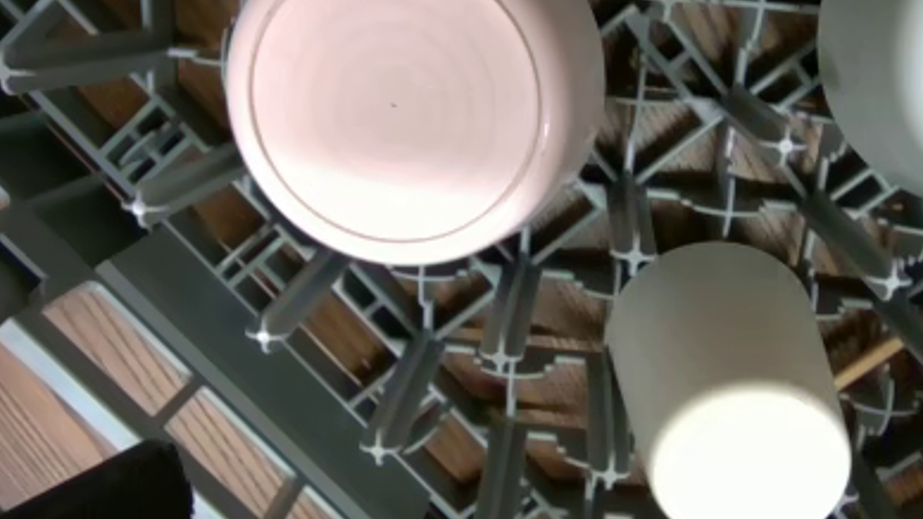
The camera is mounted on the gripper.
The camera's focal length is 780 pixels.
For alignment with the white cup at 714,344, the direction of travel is right.
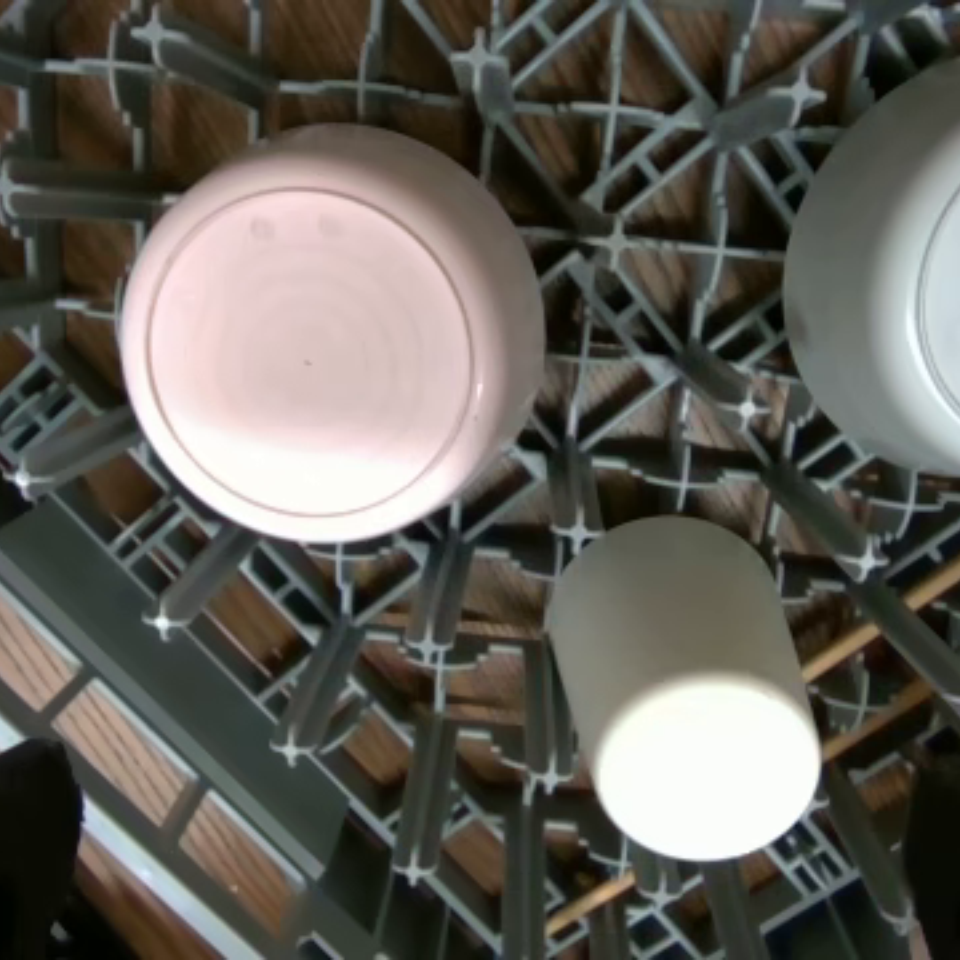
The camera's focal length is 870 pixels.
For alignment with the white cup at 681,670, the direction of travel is right.
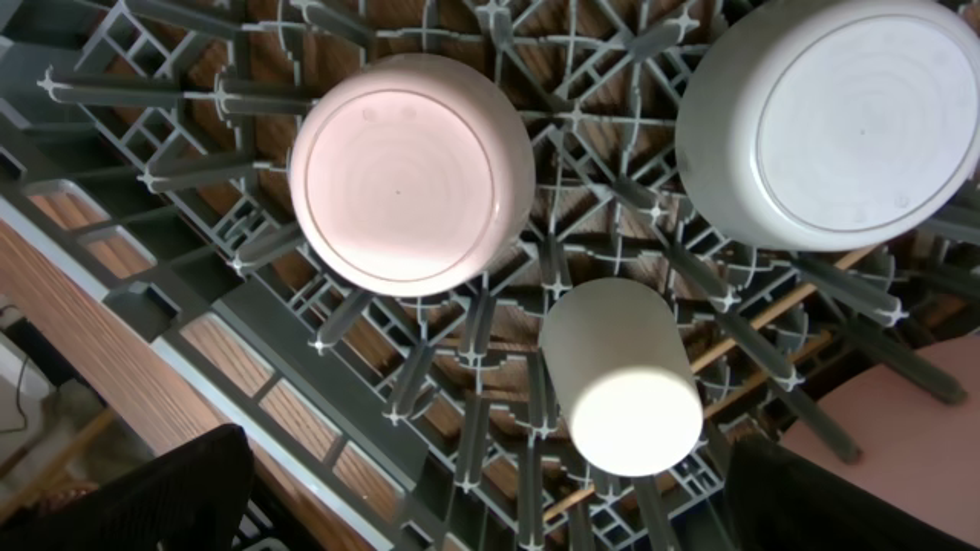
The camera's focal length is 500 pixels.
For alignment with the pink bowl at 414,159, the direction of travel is left.
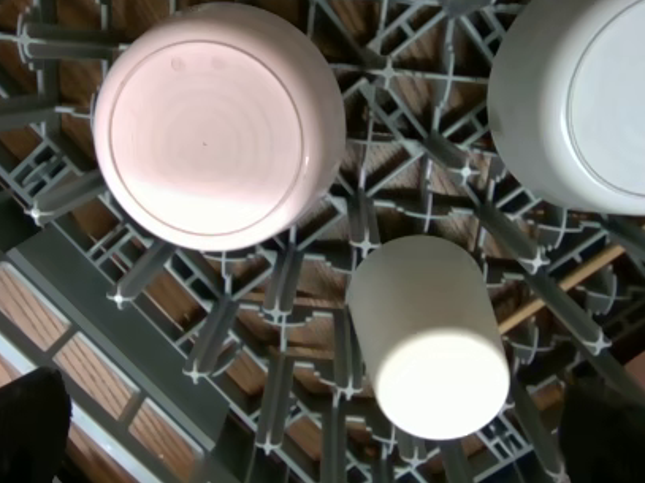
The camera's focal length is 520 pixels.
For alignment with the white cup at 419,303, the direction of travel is right.
